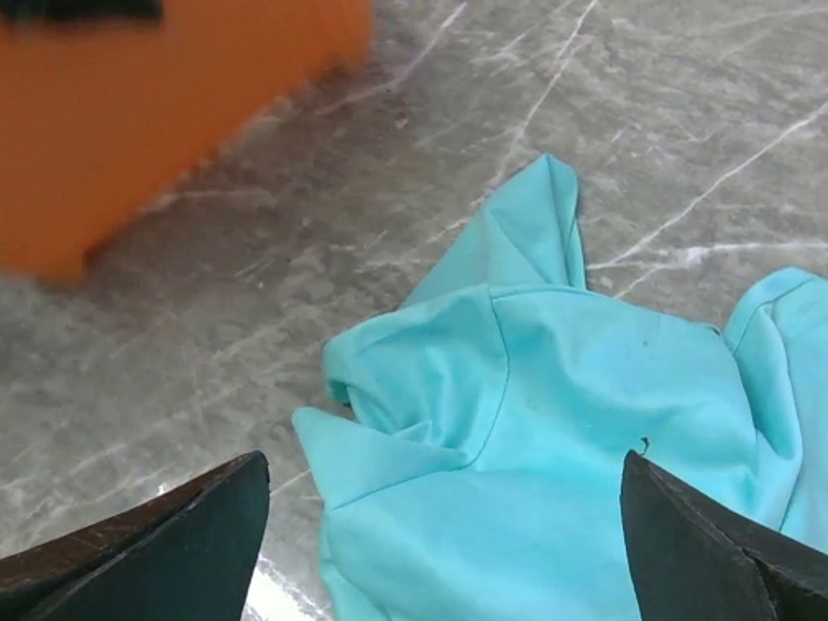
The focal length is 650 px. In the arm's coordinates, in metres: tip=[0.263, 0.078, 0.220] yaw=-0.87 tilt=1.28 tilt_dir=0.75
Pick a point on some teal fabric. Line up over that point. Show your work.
Teal fabric: pixel (505, 393)
Spot straight below the gripper: (512, 565)
Error right in the image: about -0.005 m
Error up in the image: about 0.095 m
Image right, in the arm's axes = (cos(yaw), sin(yaw)) = (cos(-0.87), sin(-0.87)) = (0.645, -0.764)
Image up, in the arm's axes = (-sin(yaw), cos(yaw)) = (0.764, 0.645)
Move = error right * image right + error up * image up = -0.005 * (0.645, -0.764) + 0.095 * (0.764, 0.645) = (0.069, 0.065) m
Target = tip + move = (0.263, 0.078) + (0.069, 0.065) = (0.332, 0.143) m
Length of the move = sqrt(0.069^2 + 0.065^2) = 0.095 m
Lined up to begin with (within 0.02 m)? 0.095 >= 0.02, so no
